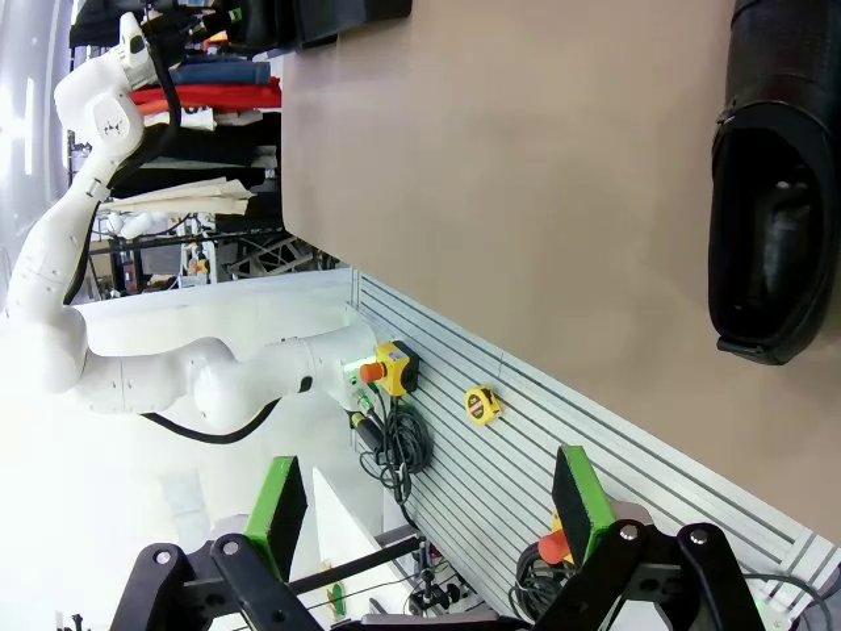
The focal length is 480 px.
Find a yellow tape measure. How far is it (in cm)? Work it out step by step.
Position in the image: (482, 406)
Opposite edges: (472, 388), (490, 421)
Apparent size = √((490 - 472)² + (421 - 388)²) = 38 px
Real size ≈ 6.0 cm
Distance = focal length · real size / apparent size = 480 · 6.0 / 38 = 75.8 cm
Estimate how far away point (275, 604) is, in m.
0.08
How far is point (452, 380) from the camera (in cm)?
82.4
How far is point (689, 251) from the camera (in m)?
0.30
